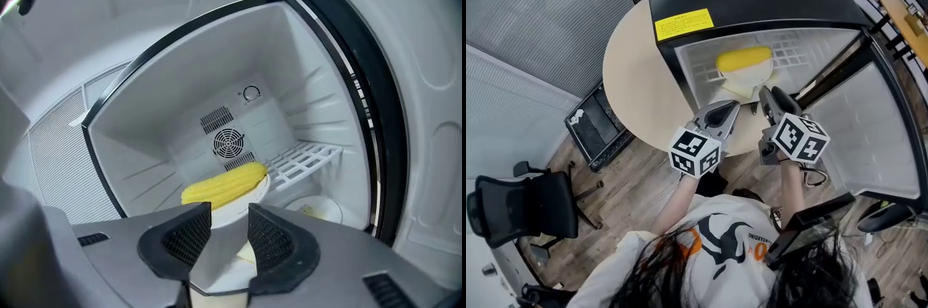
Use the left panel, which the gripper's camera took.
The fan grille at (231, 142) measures 3.1 inches across.
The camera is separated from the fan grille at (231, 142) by 12.5 inches.
